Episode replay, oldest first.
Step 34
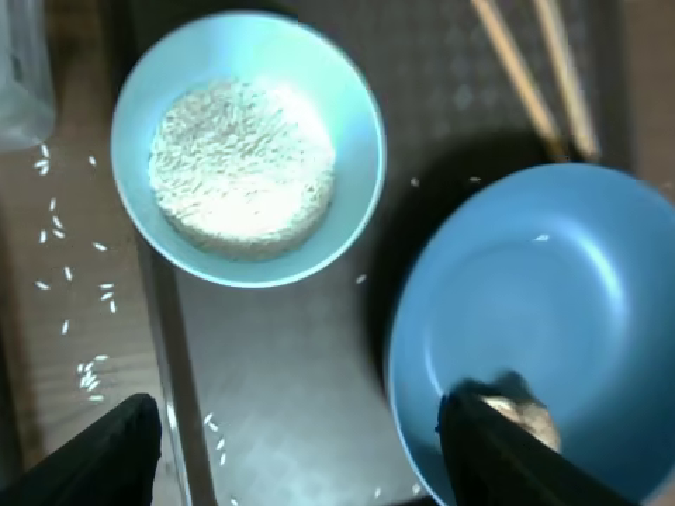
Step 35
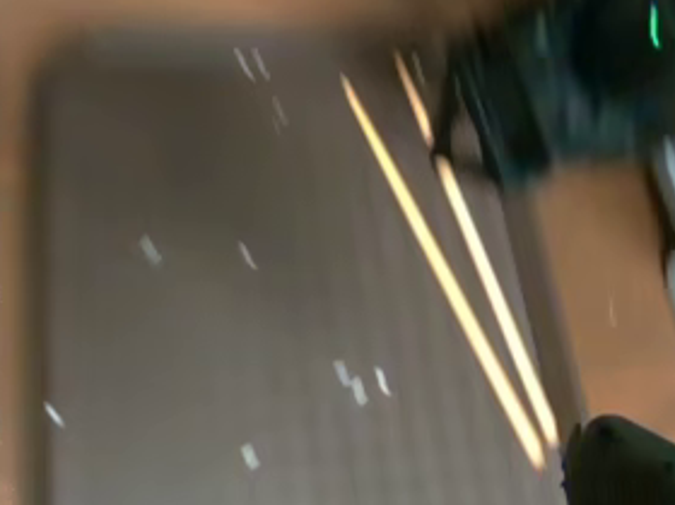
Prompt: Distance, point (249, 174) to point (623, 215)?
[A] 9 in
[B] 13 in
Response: A

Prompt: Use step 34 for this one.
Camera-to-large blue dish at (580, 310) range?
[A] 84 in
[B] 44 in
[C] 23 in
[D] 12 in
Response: D

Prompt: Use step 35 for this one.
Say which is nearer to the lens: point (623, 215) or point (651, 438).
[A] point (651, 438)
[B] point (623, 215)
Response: A

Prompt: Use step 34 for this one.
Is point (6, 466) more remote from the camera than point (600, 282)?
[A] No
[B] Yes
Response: A

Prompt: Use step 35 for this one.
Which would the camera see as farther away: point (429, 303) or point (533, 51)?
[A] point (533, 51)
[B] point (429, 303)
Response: B

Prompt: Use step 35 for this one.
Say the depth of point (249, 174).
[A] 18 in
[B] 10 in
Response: A

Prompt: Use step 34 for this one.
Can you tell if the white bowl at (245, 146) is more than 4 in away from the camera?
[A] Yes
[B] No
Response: A

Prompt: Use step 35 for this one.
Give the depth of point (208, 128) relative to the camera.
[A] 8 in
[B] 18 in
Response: B

